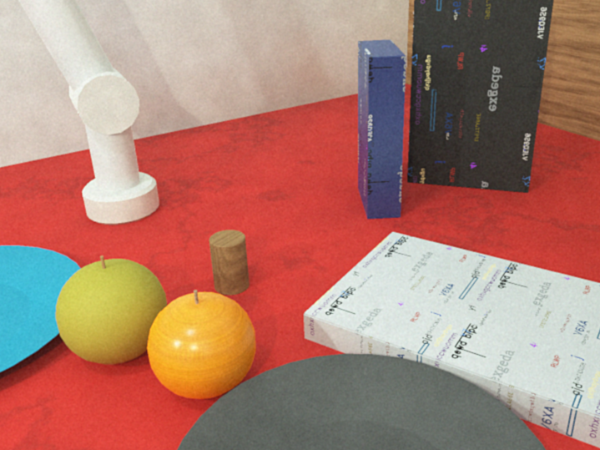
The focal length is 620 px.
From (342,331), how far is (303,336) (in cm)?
4.3

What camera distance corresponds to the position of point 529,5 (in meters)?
0.656

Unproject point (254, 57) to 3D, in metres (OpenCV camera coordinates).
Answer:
(-0.076, -0.282, 1.042)

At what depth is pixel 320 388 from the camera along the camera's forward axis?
1.440 feet

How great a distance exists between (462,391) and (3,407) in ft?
1.071

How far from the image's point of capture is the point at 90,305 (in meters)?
0.451

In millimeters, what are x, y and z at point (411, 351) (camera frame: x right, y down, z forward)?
(82, 92, 455)

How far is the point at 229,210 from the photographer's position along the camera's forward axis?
0.737 meters

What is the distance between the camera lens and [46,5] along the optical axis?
1.987ft

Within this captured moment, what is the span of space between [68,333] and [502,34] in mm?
533

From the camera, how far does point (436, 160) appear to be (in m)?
0.765

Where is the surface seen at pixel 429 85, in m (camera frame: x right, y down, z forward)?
(0.152, -0.164, 0.727)

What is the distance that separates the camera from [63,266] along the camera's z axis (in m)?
0.601

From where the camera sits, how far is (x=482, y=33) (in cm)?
68.3

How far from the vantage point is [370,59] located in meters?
0.621

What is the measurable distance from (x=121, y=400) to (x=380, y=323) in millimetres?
201

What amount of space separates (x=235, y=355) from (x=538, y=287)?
26.4 centimetres

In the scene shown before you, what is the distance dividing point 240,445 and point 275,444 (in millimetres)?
23
